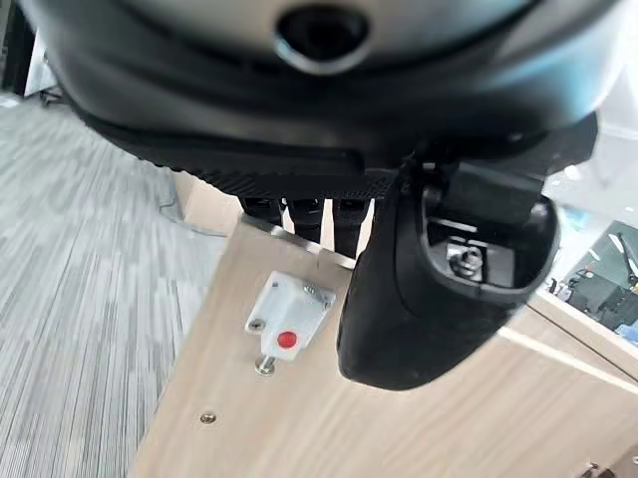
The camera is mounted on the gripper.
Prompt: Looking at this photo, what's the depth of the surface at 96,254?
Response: 113.6 centimetres.

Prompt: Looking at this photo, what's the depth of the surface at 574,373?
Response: 16.0 centimetres.

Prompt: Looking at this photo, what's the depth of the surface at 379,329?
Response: 6.6 centimetres.

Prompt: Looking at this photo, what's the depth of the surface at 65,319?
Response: 85.6 centimetres.

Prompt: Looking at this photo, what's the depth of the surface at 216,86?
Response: 4.7 centimetres.

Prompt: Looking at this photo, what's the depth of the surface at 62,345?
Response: 78.7 centimetres.

